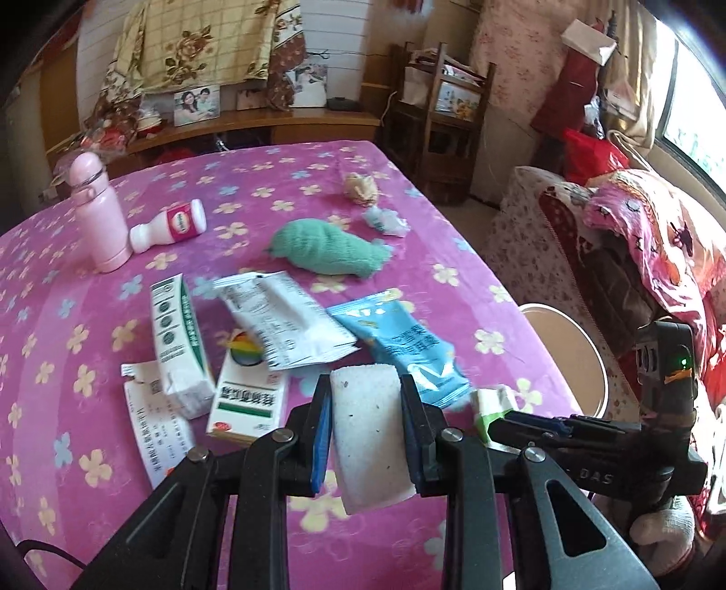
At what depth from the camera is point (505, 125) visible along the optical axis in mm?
1189

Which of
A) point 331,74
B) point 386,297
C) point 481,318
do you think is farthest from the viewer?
point 331,74

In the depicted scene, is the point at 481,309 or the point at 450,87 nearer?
the point at 481,309

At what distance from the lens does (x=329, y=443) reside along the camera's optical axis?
97 mm

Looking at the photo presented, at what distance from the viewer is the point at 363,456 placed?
0.09m

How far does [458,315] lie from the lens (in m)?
0.30

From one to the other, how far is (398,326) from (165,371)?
198 mm

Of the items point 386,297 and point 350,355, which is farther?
point 386,297

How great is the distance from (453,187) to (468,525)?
1606mm

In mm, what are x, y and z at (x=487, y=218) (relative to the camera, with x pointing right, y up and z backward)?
(734, 551, -1459)

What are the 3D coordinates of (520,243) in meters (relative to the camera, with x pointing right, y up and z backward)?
(0.561, 0.241, -0.855)

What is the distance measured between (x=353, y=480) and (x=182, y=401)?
0.454 feet

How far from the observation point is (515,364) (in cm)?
26.7

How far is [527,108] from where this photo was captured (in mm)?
1064

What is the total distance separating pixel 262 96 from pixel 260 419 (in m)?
1.63

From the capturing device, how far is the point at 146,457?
0.14 metres

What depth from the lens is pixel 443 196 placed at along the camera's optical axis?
4.646 ft
